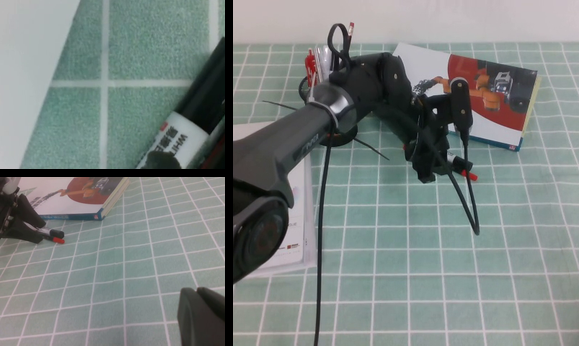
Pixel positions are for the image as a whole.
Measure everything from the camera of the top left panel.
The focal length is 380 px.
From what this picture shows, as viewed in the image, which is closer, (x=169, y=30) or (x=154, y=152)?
(x=154, y=152)

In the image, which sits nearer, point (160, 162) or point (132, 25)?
point (160, 162)

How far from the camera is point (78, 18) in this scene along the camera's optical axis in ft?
0.510

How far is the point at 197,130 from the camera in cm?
13.0

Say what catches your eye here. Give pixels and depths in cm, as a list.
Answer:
- marker (186, 140): 13.0 cm

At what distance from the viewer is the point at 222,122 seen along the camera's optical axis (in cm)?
13.8

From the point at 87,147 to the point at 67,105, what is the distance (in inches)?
0.73

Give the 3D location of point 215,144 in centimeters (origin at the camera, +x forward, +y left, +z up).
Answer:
(13.7, -3.6, -2.1)

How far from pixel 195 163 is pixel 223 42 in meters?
0.043

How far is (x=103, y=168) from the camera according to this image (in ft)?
0.481

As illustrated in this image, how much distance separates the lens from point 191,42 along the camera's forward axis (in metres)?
0.148

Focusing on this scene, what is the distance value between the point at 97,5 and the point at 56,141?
5.6 centimetres

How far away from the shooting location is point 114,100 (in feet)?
0.489

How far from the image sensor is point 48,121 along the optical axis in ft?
0.498

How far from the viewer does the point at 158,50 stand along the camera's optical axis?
14.9 centimetres

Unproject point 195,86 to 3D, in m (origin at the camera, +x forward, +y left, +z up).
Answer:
(0.134, -0.028, -0.001)

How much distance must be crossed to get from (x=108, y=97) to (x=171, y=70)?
0.026m
